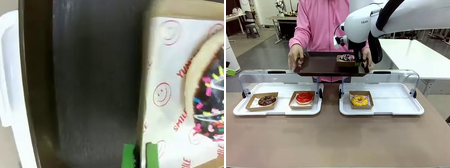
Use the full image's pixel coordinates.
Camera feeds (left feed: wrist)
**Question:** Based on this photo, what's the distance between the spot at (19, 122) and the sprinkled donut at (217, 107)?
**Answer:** About 32.4 centimeters.

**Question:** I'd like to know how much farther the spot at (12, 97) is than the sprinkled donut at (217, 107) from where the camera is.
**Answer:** About 20.4 centimeters.

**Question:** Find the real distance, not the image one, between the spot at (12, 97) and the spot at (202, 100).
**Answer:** About 30.1 centimeters.

